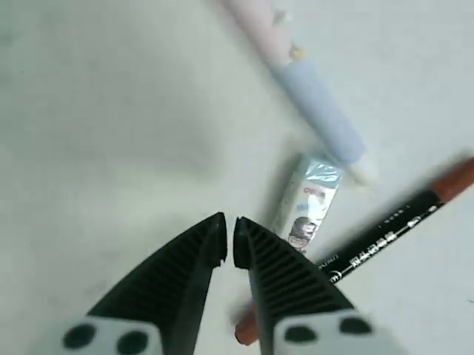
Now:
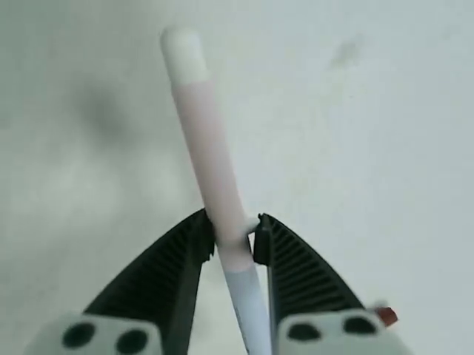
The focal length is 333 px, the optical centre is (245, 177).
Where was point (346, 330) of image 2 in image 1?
on the gripper
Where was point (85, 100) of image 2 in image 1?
out of view
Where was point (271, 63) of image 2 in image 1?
out of view
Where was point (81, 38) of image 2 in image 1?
out of view
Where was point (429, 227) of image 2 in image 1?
out of view
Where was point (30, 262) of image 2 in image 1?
[30, 174]
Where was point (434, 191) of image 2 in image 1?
out of view
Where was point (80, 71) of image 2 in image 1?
out of view
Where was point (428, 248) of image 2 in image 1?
out of view
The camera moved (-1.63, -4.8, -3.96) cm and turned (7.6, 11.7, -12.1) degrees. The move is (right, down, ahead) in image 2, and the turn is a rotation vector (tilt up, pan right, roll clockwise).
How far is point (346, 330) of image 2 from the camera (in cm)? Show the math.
Same point in image 1: it moves with the camera, so can't triangulate
Estimated depth ≈ 7.9 cm
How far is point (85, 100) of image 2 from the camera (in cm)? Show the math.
Same point in image 1: out of view, so can't triangulate
Estimated depth ≈ 15.4 cm
